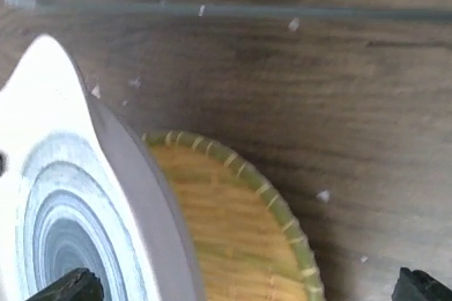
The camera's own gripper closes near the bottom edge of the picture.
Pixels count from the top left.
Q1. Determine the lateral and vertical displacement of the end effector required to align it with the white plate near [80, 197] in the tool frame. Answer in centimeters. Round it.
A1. 7 to the left and 3 down

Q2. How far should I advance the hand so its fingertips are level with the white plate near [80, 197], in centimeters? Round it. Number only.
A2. 9

